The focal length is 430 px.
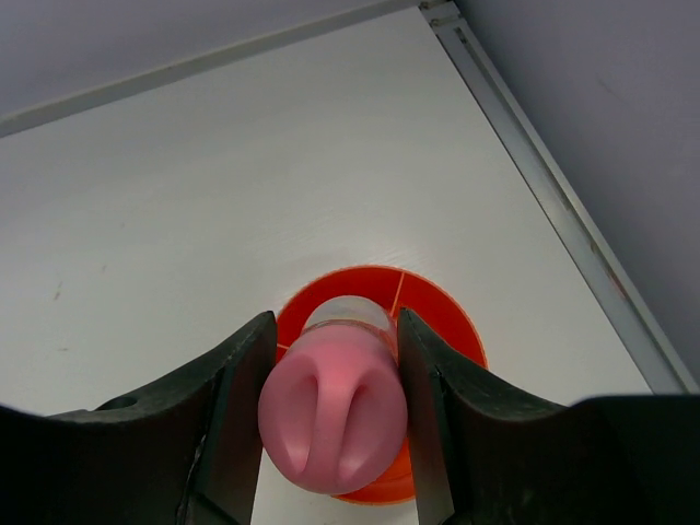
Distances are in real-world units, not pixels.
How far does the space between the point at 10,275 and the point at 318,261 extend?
0.922 feet

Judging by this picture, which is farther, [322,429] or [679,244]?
[679,244]

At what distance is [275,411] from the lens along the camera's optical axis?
0.347ft

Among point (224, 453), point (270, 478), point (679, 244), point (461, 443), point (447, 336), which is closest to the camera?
point (461, 443)

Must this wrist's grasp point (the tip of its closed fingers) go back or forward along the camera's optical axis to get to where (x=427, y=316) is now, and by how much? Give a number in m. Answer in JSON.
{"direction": "forward", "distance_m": 0.148}

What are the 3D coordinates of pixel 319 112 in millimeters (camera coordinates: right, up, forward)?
(-34, 160, 449)

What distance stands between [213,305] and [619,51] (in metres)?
0.402

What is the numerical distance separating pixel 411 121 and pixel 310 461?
0.402 meters

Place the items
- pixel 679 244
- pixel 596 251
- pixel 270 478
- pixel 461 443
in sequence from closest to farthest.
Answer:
1. pixel 461 443
2. pixel 270 478
3. pixel 679 244
4. pixel 596 251

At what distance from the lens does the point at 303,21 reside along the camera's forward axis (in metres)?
0.498

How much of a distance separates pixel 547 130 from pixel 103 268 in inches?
18.29

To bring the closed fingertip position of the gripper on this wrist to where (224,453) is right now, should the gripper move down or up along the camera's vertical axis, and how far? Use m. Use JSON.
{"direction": "down", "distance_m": 0.019}

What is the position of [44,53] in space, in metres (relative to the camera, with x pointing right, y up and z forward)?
(-0.305, 0.211, 0.424)

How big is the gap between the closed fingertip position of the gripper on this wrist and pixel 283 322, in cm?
14.2

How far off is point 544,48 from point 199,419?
480mm

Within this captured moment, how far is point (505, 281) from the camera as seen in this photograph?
38.9 cm

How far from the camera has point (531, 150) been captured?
17.75 inches

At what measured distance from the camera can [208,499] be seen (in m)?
0.078

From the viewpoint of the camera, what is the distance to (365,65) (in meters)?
0.470

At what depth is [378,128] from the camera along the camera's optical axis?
1.451 ft

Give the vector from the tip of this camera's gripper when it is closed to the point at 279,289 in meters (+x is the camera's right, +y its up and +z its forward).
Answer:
(-0.059, -0.002, 0.236)

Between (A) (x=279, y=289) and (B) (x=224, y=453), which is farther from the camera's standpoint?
(A) (x=279, y=289)

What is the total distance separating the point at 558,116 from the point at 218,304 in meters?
0.383

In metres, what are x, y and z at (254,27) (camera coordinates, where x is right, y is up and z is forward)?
(-0.111, 0.269, 0.486)

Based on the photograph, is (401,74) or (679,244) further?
(401,74)

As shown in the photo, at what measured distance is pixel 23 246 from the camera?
39.8cm

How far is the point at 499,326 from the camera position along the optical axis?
14.80 inches
